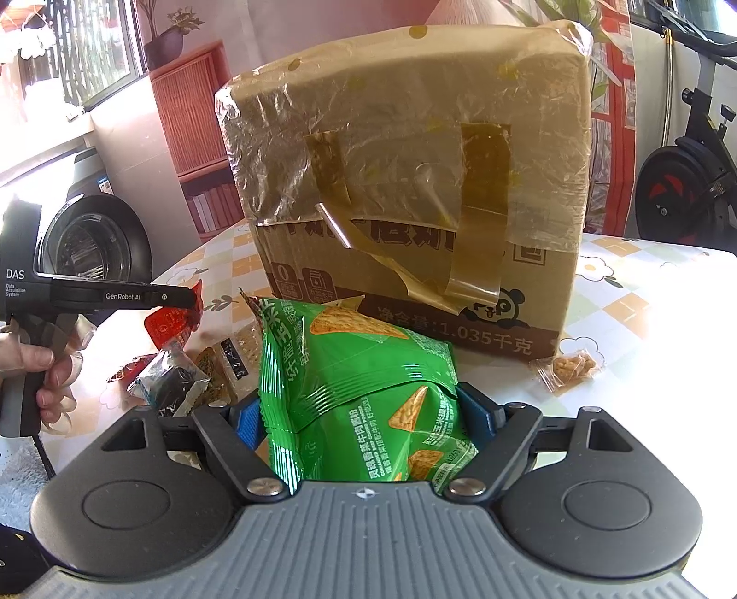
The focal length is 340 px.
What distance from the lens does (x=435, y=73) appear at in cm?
15.8

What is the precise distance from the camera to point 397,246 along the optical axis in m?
0.25

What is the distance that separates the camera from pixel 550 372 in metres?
0.23

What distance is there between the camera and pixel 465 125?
0.17m

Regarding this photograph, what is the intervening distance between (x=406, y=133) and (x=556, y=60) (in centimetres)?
10.3

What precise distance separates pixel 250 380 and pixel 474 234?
0.20 metres

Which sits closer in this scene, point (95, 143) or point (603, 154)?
point (603, 154)

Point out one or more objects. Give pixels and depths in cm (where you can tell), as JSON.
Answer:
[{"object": "taped cardboard box", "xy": [415, 184], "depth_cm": 21.0}, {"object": "red packet", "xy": [171, 325]}, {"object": "wide green chip bag", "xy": [350, 369]}, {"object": "small clear bag", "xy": [571, 367]}]

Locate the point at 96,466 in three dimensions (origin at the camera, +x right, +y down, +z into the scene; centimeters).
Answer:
(-5.7, 3.5, 5.0)

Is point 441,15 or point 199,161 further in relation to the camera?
point 199,161

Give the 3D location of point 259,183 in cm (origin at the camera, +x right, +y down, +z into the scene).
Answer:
(-9.6, -10.8, 28.5)

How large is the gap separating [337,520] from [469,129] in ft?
0.63

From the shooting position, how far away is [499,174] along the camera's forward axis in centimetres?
17.8

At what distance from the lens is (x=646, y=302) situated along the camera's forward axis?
0.881 feet

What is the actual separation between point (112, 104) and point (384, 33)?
1.35 meters

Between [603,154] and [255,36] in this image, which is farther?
[603,154]

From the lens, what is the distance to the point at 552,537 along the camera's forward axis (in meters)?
0.04

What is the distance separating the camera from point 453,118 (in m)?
0.17
